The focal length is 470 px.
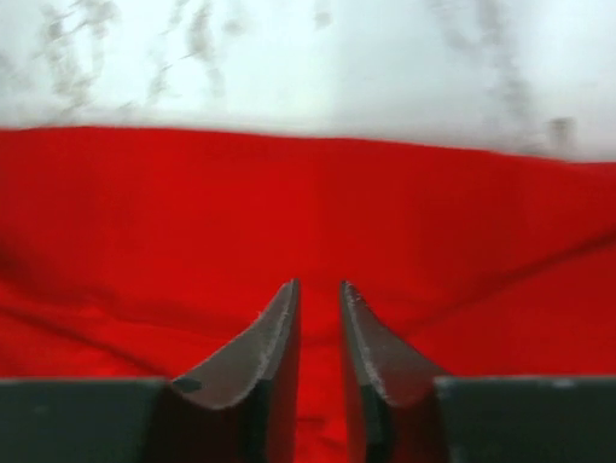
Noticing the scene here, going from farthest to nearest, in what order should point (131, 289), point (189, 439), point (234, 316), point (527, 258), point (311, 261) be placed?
point (131, 289)
point (234, 316)
point (311, 261)
point (527, 258)
point (189, 439)

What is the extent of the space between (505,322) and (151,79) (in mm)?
227

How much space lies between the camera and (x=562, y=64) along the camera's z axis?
18.7 centimetres

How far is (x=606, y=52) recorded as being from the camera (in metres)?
0.180

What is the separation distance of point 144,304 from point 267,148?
11.8 centimetres

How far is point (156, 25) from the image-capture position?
0.269 m

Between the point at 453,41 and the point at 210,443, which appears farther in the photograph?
the point at 453,41

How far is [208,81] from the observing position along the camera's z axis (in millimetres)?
257

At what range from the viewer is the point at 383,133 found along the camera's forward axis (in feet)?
0.718

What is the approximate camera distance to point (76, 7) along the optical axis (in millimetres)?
293

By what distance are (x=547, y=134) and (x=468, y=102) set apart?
3.6cm

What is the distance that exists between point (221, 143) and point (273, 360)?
7.14 inches

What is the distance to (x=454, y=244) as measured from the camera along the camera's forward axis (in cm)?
19.9

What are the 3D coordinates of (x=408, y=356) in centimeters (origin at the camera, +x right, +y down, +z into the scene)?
(1.9, 2.4, 8.8)

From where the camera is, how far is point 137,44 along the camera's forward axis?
276 millimetres

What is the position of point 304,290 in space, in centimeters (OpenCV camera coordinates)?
(-0.1, 2.9, 23.3)

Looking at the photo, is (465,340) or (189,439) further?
(465,340)

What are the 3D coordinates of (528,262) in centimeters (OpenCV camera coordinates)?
(9.0, 1.3, 18.8)

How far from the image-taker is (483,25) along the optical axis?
19.8 cm

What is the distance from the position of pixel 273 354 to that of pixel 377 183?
137mm

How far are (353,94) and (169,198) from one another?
0.117 metres

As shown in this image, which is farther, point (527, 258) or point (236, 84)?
point (236, 84)

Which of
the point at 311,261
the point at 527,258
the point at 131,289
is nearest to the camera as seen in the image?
the point at 527,258
